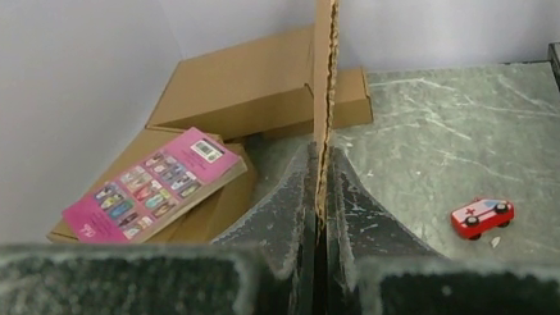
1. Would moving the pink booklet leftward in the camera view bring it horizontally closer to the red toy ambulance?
no
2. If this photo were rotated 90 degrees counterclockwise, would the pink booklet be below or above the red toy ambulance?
below
